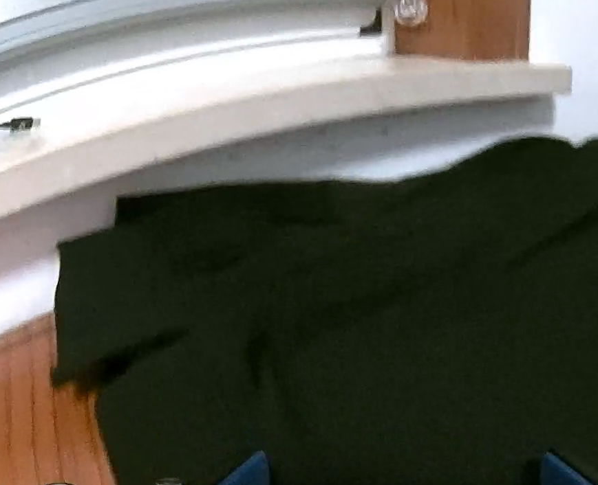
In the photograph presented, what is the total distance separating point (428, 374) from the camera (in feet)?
0.69

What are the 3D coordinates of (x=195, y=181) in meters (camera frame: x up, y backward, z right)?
(0.044, -0.354, -0.073)

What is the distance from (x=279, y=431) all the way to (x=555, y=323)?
0.470 feet

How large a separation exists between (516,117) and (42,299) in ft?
1.43

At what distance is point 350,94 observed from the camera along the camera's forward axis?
0.34 metres

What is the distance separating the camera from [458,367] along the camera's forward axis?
0.21 metres

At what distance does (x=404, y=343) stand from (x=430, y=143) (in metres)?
0.25

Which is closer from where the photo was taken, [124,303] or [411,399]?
[411,399]

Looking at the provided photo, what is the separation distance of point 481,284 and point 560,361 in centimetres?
6.8

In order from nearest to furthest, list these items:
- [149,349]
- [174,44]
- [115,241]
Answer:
[149,349], [115,241], [174,44]

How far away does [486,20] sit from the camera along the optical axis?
15.49 inches

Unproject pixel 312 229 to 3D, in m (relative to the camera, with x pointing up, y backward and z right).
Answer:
(0.009, -0.333, 0.009)

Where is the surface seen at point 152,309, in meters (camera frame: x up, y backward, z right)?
(-0.032, -0.257, -0.076)

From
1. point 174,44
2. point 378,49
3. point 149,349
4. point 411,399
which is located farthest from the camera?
point 378,49

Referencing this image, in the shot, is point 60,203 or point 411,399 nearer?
point 411,399

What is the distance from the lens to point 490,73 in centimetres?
38.3

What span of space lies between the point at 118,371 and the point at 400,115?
0.29 metres

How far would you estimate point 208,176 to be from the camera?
0.36 meters

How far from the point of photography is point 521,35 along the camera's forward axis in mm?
406

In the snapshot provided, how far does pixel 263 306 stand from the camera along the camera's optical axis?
255 mm

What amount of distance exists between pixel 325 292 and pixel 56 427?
15.4cm

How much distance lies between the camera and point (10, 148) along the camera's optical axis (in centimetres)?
29.9

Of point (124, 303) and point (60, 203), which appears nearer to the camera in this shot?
point (124, 303)
